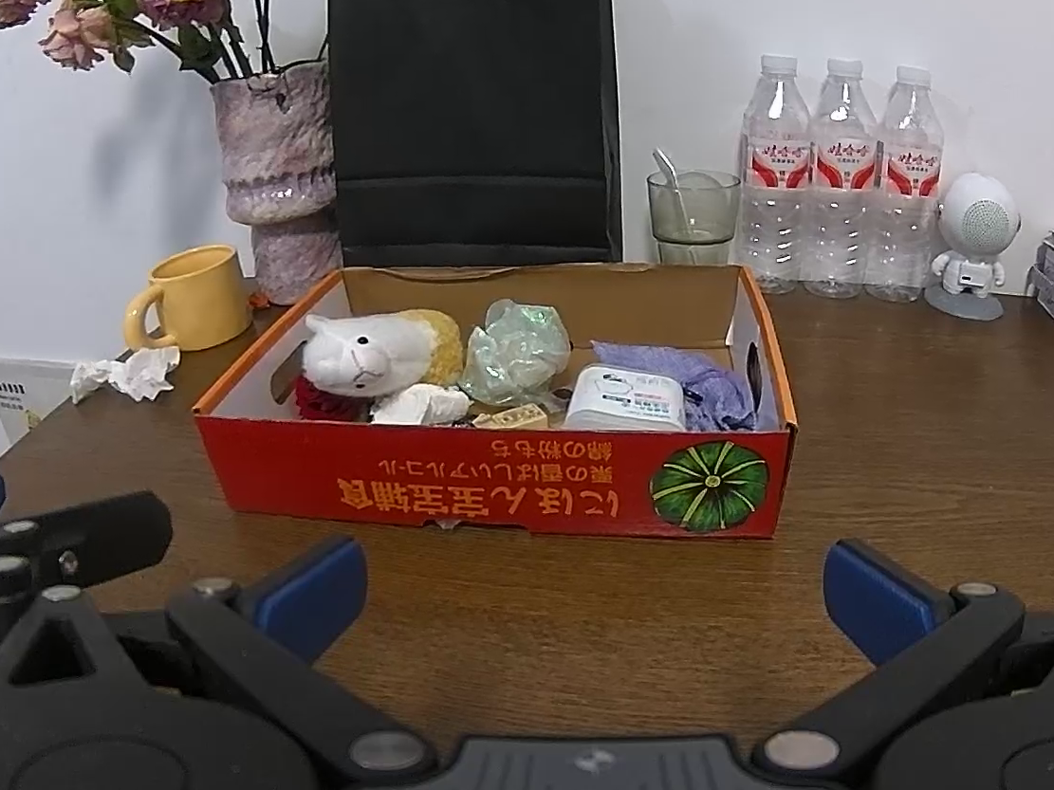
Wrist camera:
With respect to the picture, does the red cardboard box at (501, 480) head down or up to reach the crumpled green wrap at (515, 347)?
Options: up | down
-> up
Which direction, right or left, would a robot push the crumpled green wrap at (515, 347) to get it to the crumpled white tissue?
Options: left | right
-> left
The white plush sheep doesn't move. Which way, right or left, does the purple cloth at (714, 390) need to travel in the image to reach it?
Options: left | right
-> left
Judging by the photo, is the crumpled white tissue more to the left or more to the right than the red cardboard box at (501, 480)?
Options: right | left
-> left
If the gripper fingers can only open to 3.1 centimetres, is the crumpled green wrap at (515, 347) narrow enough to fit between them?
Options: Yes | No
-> No
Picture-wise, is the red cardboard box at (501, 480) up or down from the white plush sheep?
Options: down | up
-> down
